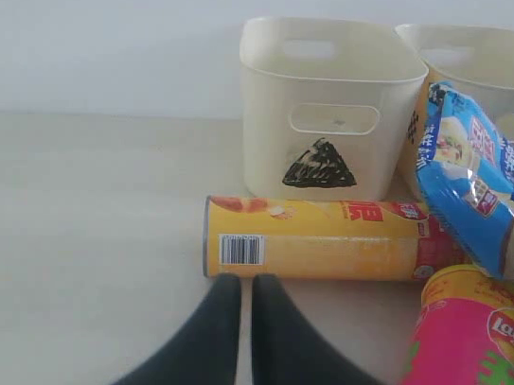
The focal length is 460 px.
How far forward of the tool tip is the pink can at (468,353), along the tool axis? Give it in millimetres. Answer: 104mm from the fingertips.
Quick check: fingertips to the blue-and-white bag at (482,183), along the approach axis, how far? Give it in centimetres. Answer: Approximately 14.7cm.
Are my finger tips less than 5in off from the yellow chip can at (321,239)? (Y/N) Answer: N.
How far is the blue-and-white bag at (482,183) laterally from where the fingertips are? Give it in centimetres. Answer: Estimate: 12.6cm to the right.
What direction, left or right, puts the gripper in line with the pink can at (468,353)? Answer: The answer is right.
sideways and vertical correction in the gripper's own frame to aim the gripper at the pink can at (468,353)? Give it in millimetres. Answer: In the gripper frame, pointing the fingers straight at the pink can at (468,353) calls for a shift of 112mm to the right and 92mm down.
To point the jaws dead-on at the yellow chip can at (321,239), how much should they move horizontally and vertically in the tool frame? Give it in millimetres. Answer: Move the gripper 48mm to the right and 75mm down.
